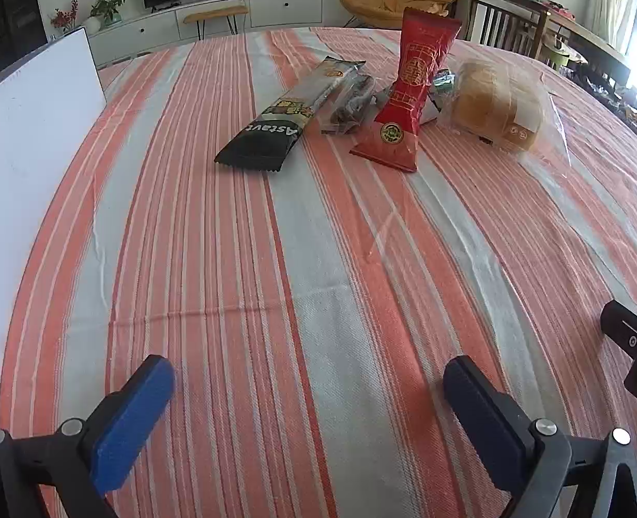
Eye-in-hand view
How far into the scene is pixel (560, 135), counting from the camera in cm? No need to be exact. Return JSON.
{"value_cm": 26}

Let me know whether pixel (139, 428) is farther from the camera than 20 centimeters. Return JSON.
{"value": false}

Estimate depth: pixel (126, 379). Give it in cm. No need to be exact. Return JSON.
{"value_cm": 11}

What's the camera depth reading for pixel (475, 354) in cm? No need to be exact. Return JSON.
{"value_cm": 12}

